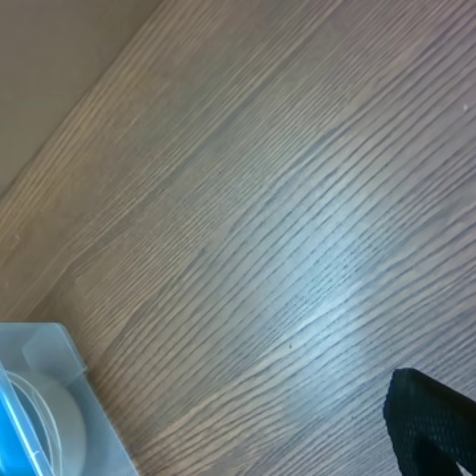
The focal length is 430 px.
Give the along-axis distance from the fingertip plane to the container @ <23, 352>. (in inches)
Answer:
12.5
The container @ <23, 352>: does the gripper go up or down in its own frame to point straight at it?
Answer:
down
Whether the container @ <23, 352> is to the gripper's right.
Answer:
no
